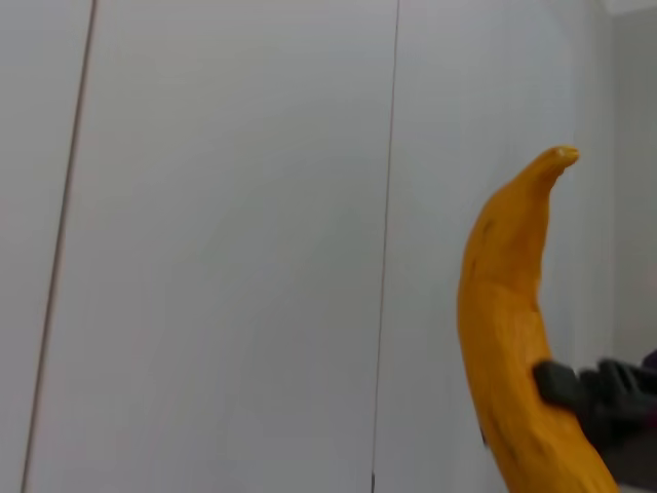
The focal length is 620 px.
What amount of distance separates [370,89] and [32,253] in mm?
413

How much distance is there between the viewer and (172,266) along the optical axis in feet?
1.480

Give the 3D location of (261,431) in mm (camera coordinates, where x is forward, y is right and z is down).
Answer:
(515, -49, 150)

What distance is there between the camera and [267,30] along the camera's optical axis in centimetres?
54.7

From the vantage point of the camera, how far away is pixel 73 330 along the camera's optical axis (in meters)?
0.389

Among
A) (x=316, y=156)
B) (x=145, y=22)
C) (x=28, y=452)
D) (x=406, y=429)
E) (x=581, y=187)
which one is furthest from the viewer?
(x=581, y=187)

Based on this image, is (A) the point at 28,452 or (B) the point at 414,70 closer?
(A) the point at 28,452

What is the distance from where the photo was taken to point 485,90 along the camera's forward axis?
0.930m

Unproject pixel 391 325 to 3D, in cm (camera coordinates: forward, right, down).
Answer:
(68.4, 7.7, 8.3)

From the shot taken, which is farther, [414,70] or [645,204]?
[645,204]

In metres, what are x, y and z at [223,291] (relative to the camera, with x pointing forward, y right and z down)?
(0.488, -0.077, 0.033)

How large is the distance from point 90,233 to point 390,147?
0.390m

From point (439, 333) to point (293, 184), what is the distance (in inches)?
12.45

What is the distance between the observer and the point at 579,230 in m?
1.300

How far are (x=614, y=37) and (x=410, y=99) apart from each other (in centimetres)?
119.2

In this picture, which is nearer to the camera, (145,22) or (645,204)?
(145,22)

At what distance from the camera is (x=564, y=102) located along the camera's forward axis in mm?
1258

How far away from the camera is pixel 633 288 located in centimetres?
150.8

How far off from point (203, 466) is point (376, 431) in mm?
235

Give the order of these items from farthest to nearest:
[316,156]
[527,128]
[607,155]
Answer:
1. [607,155]
2. [527,128]
3. [316,156]

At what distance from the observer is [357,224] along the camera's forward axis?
0.641 meters

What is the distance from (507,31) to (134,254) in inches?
31.84

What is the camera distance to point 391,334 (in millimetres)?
683
